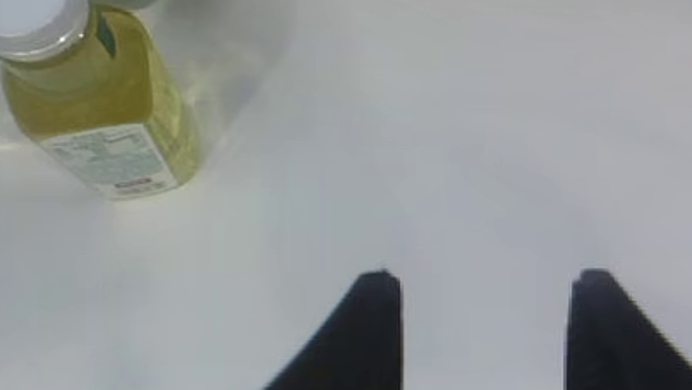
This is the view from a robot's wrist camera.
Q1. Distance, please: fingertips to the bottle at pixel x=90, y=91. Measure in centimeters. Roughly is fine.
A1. 29

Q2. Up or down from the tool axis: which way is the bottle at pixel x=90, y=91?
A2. down

